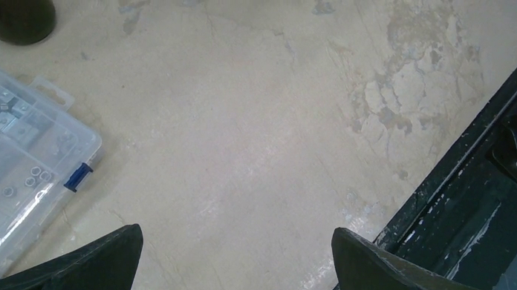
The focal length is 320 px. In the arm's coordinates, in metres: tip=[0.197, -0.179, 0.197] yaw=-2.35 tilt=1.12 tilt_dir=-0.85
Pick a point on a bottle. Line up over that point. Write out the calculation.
Bottle: pixel (17, 20)
Going straight down, the gripper lands at: (215, 253)
Error right in the picture ≈ -0.202 m
Error up in the picture ≈ 0.214 m
Picture right, in the arm's axes = (cos(yaw), sin(yaw)) = (cos(-2.35), sin(-2.35)) = (-0.703, -0.711)
Picture up, in the arm's axes = (-sin(yaw), cos(yaw)) = (0.711, -0.703)
Move = error right × picture right + error up × picture up = -0.202 × (-0.703, -0.711) + 0.214 × (0.711, -0.703) = (0.294, -0.007) m
Goal = tip + move = (0.197, -0.179) + (0.294, -0.007) = (0.491, -0.186) m
Length of the move = √(0.294² + (-0.007)²) = 0.294 m
Lined up already (within 0.02 m)? 0.294 ≥ 0.02, so no
